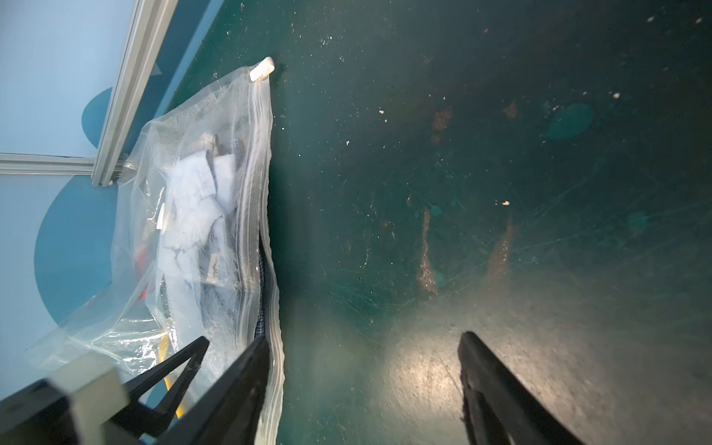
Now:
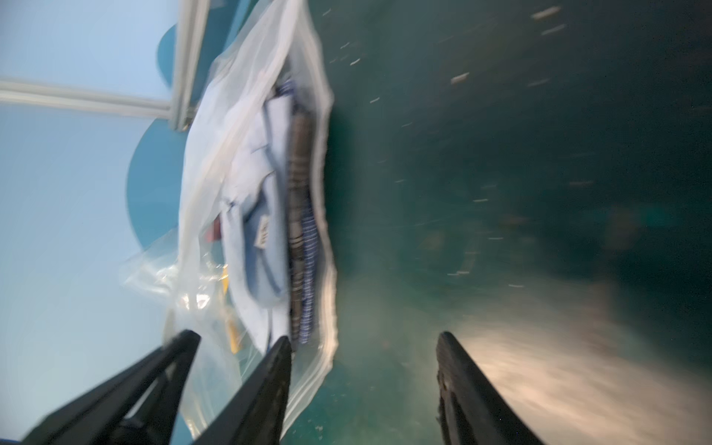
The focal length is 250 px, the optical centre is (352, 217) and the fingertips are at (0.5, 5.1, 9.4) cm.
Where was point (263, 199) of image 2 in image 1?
[213, 239]
